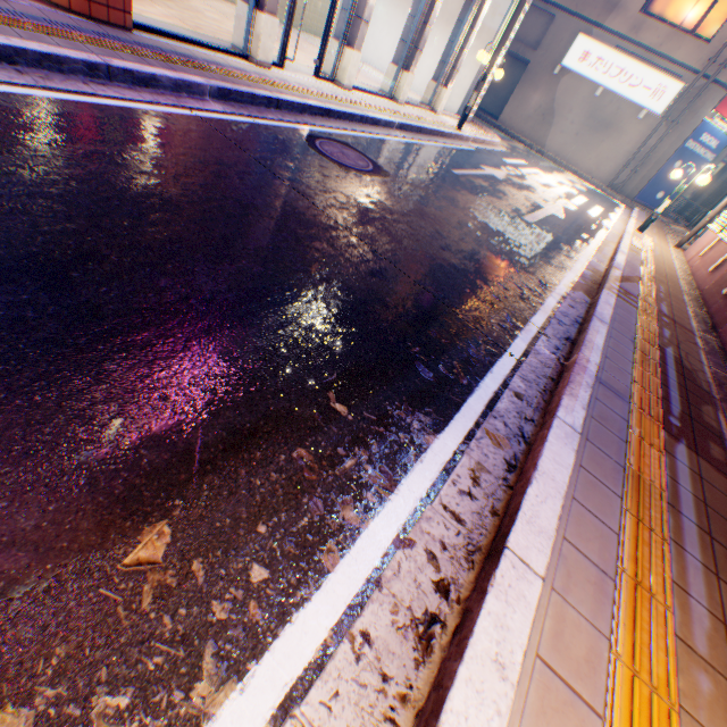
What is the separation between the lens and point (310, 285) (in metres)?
3.18

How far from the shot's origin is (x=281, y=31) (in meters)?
13.2

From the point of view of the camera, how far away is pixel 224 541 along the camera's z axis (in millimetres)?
1584

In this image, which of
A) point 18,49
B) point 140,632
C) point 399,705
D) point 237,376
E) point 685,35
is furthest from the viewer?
point 685,35

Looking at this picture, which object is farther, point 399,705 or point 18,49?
point 18,49

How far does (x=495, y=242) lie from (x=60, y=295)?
19.5 ft

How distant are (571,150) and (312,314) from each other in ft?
86.4

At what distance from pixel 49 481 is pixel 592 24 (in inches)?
1155

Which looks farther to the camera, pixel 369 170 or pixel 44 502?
pixel 369 170

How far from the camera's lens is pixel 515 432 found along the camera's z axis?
112 inches

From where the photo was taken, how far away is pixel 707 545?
248 cm

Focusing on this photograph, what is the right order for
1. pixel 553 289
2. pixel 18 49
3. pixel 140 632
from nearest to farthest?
pixel 140 632 → pixel 18 49 → pixel 553 289

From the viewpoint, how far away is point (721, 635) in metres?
2.00

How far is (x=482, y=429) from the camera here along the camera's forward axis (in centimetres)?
272

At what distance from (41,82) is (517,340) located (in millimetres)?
5735

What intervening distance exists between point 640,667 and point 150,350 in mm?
2953

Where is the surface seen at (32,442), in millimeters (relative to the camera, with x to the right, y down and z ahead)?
(-1422, 339, 1561)

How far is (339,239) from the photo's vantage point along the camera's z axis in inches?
157

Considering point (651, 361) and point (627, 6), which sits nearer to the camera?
point (651, 361)

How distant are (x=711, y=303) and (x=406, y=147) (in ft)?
24.8

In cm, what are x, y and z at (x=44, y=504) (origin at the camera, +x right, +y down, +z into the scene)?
(-125, 56, 143)

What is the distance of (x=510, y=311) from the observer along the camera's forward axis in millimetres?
4438

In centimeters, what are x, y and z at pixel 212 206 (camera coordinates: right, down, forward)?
(-143, -150, 346)
